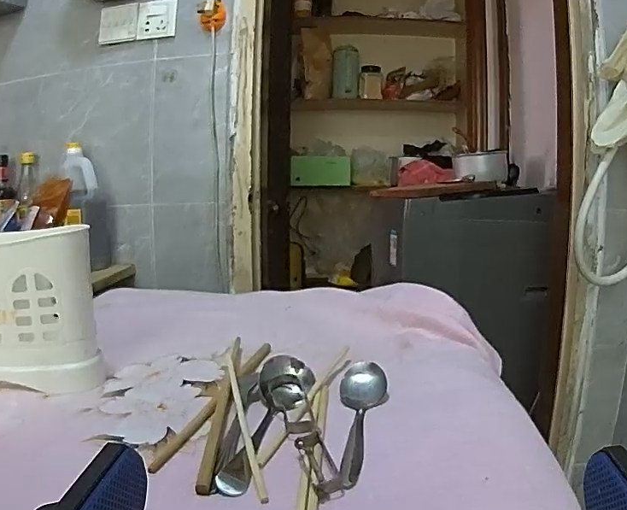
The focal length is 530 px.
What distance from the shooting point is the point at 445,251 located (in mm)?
1350

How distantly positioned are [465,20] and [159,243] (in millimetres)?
1741

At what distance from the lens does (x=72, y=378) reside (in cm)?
38.2

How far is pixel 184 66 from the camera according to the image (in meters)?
0.969

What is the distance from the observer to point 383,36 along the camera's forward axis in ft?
7.246

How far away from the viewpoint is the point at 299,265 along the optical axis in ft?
6.585

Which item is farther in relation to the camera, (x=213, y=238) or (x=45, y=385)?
(x=213, y=238)

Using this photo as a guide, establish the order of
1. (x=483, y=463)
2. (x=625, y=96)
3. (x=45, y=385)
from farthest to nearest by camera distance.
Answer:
(x=625, y=96) > (x=45, y=385) > (x=483, y=463)

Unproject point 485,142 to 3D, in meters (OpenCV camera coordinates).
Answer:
(0.711, -0.481, 2.086)

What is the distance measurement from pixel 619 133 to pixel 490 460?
79.1 cm

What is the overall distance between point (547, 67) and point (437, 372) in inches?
56.96

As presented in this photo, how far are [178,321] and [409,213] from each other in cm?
88.8

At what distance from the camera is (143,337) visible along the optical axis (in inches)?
20.12

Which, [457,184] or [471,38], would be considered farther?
[471,38]

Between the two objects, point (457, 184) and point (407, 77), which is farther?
point (407, 77)

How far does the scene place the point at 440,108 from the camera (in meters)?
2.199

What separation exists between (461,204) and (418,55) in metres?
1.164

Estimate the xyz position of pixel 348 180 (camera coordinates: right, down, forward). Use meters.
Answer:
(0.137, -0.300, 2.103)

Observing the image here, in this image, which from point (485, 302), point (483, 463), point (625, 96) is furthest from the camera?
point (485, 302)

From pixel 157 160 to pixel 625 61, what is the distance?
2.999 ft

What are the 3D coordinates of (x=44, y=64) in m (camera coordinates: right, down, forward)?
(-0.582, -0.415, 0.974)

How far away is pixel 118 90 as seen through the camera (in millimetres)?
977

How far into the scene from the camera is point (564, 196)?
1.045m
